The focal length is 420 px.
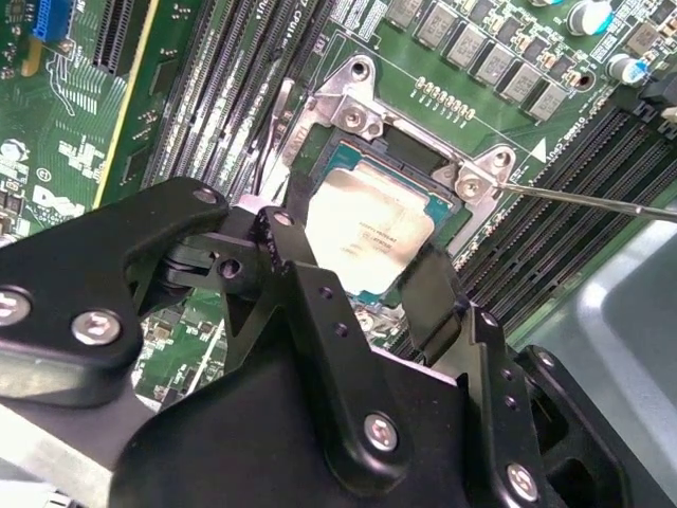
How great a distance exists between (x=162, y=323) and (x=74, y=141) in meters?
0.085

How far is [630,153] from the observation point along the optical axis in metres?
0.139

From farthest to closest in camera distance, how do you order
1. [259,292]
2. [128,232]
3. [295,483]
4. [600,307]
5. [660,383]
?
1. [600,307]
2. [660,383]
3. [259,292]
4. [128,232]
5. [295,483]

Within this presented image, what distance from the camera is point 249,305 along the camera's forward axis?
11.1 cm

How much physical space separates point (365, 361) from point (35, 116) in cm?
14.4

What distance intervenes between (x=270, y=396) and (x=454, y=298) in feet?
0.237

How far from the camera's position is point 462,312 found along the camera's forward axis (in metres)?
0.120

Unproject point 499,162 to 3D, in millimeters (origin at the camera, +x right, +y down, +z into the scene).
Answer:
(56, -31, 143)

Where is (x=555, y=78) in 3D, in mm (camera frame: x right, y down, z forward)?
(68, -54, 129)

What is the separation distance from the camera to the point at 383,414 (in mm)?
66

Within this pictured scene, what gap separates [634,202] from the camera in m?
0.147

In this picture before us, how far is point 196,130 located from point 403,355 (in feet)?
0.418

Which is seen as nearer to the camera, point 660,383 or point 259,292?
point 259,292

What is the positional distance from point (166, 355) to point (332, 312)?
148 millimetres

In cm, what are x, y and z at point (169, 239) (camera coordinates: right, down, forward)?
(-3.6, -0.3, 9.0)

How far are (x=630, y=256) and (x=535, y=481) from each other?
12.4 cm

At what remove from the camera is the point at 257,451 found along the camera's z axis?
2.37 inches

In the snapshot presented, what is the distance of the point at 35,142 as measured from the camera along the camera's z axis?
147 millimetres

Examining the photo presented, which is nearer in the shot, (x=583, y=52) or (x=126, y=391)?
(x=126, y=391)

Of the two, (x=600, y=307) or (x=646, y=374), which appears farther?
(x=600, y=307)

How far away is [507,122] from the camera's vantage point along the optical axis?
13.7 cm

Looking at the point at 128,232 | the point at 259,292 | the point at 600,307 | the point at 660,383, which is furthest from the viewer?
the point at 600,307

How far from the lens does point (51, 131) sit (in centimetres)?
14.4
